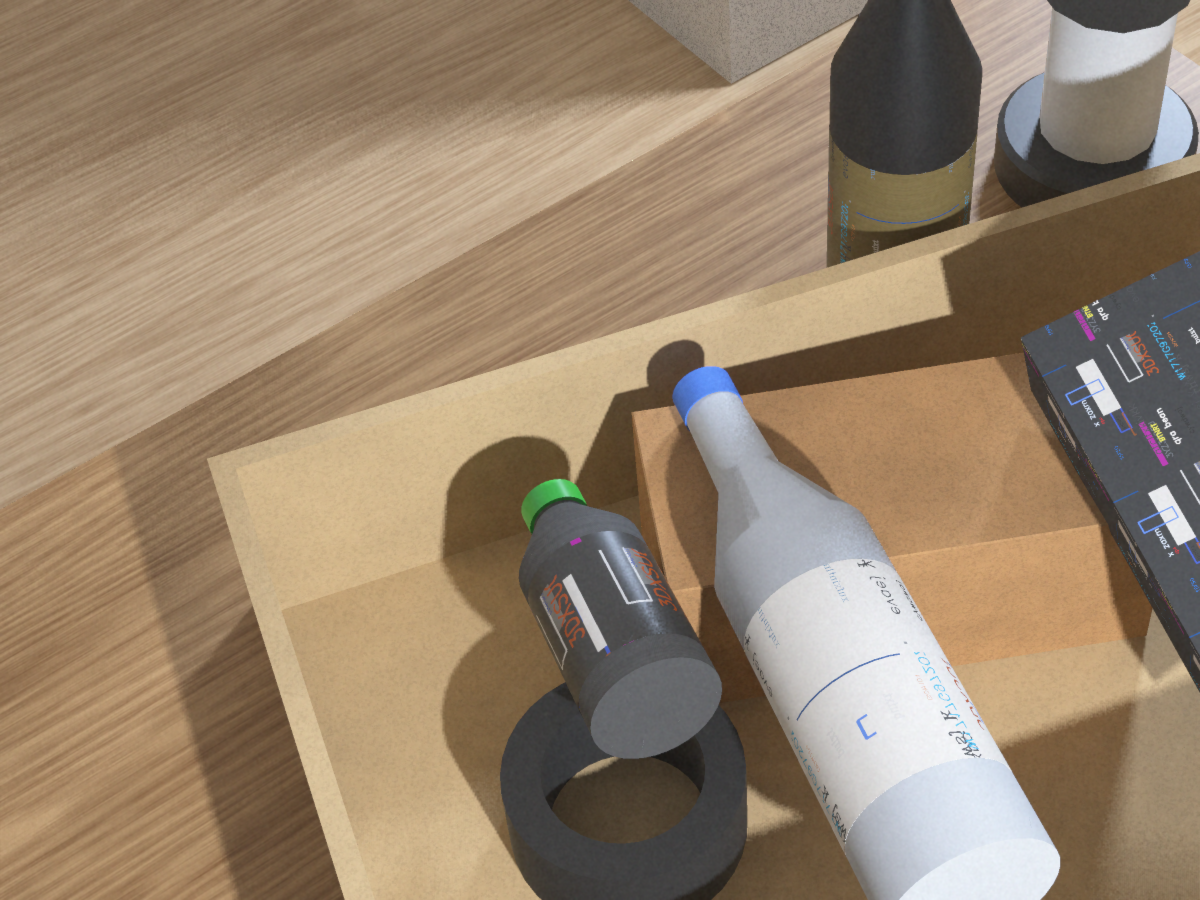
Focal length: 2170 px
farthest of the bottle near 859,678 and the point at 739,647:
the point at 739,647
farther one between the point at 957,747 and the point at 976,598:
the point at 976,598
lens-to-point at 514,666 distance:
109.8 cm
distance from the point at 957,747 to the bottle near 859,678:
5.0 cm
